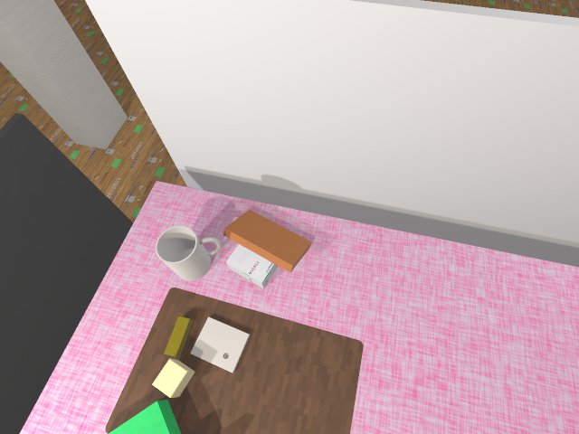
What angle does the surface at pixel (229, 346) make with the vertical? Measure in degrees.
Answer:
90 degrees
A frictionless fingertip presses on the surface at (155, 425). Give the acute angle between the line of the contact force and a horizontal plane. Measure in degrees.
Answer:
90 degrees
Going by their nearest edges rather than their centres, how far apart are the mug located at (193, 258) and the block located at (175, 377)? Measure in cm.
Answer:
15.7 cm
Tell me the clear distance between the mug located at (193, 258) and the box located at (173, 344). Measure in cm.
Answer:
7.8 cm
